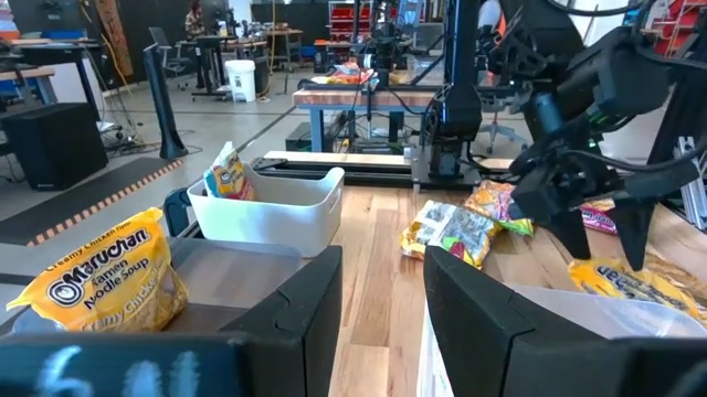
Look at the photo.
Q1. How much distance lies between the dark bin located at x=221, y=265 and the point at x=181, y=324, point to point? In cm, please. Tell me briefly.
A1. Roughly 10.4 cm.

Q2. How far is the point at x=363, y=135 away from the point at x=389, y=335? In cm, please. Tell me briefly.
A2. Approximately 267.5 cm.

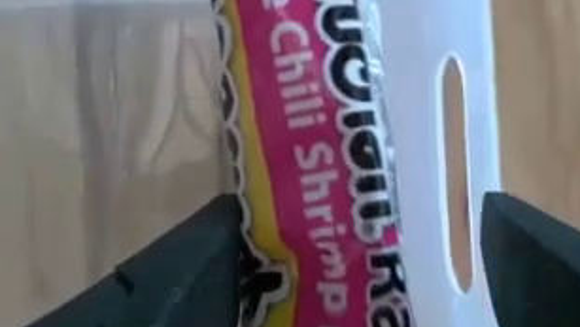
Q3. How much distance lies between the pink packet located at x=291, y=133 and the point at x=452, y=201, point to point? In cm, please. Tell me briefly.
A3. Roughly 13.2 cm.

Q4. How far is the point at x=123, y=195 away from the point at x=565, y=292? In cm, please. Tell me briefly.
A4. Approximately 15.7 cm.

